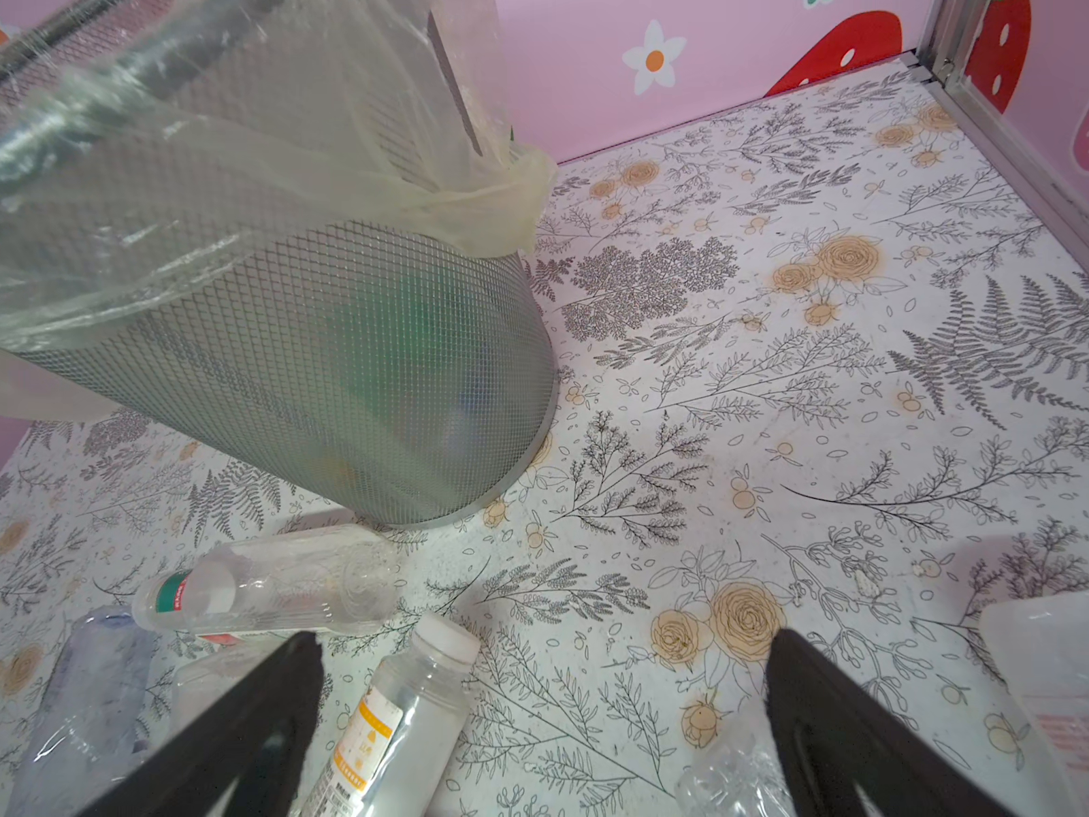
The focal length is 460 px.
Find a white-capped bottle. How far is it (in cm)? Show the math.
Location: (410, 697)
Endpoints: (356, 708), (449, 757)
Span in pixels = sqrt((449 - 356)^2 + (757 - 708)^2) = 105 px
Real span ≈ 5.6 cm
Depth = focal length * real span / span in pixels = 460 * 5.6 / 105 = 24.5 cm
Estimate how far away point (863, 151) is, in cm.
40.5
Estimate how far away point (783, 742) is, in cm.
9.0
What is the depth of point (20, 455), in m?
0.60
